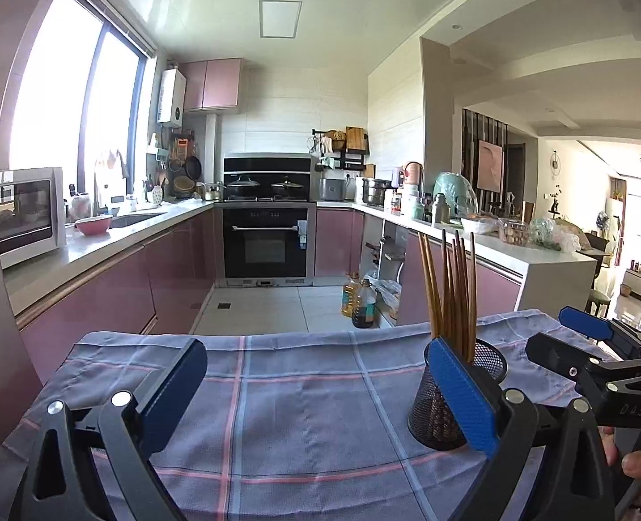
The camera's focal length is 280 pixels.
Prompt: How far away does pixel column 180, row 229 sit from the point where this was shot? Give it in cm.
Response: 141.7

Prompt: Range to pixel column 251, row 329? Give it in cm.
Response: 178.5

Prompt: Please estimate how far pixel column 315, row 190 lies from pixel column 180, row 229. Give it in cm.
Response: 157.8

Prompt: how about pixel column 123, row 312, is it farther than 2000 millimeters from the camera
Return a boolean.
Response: False

